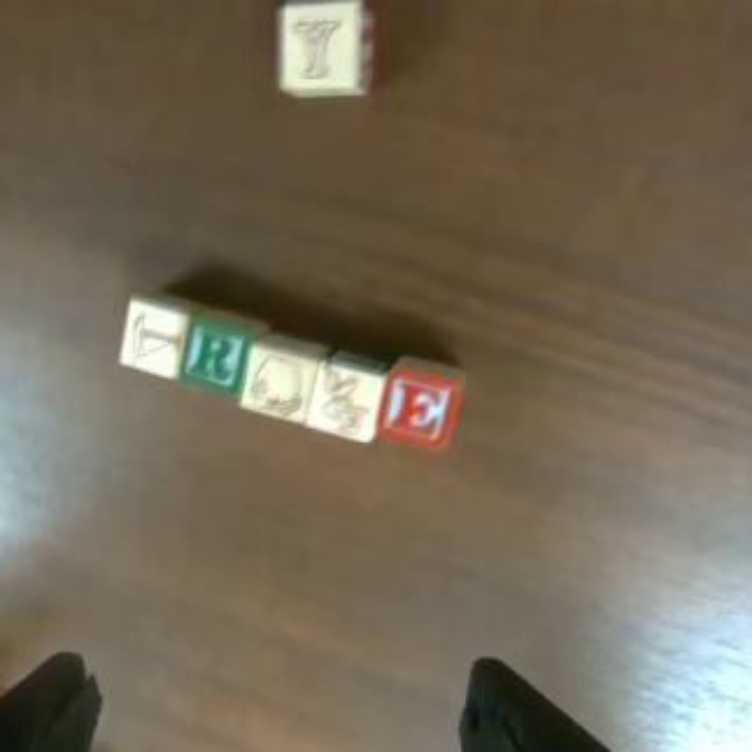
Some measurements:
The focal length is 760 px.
Question: Nudge the red-marked block located at (x=427, y=385) a little leftward in the picture: are the green block located at (x=220, y=338) and the red-marked block located at (x=427, y=385) then further apart or closer together?
Answer: closer together

Question: After a top-bottom mirror of this image, would the green block located at (x=220, y=338) sit in the right or left half?
Answer: left

